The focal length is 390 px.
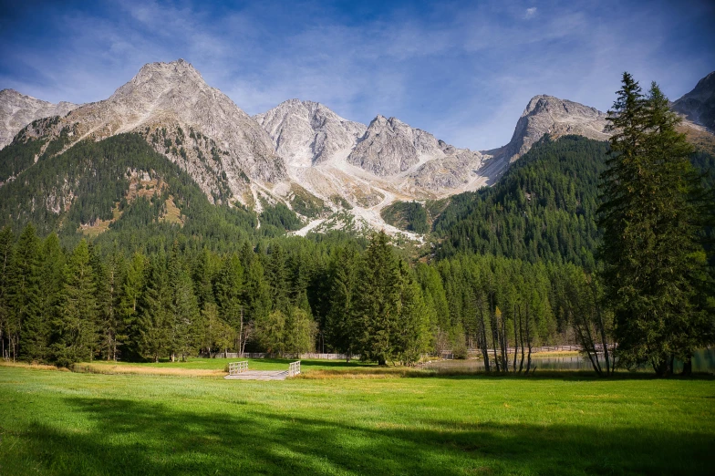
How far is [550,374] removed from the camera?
33469 millimetres

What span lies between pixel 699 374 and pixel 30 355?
217 ft

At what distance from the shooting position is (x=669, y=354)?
24.1 m

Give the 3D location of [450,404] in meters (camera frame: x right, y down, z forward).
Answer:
(4.28, 7.62, 17.67)

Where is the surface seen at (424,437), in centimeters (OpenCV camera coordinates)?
(201, 599, 1160)

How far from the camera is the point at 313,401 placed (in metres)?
19.3

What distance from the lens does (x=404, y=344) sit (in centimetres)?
4962

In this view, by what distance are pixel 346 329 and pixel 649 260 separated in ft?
141

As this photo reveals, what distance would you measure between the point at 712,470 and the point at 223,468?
10021 mm

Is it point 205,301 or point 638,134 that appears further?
point 205,301

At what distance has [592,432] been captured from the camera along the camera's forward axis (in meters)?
11.3

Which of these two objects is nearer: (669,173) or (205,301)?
(669,173)

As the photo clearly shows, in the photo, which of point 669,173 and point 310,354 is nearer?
point 669,173

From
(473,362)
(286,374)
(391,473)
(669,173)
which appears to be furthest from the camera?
(473,362)

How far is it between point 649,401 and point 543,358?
72.0m

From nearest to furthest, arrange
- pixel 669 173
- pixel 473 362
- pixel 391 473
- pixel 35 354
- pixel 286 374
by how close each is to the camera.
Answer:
pixel 391 473
pixel 669 173
pixel 286 374
pixel 35 354
pixel 473 362

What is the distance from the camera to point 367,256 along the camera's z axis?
53.0 m

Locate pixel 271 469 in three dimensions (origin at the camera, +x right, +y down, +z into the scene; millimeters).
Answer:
(-1794, 4813, 8039)

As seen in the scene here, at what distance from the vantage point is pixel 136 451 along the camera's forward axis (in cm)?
868

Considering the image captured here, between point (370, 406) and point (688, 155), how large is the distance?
90.3ft

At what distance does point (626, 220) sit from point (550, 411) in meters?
17.6

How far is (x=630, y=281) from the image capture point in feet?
83.8

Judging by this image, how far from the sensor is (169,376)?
3662 centimetres
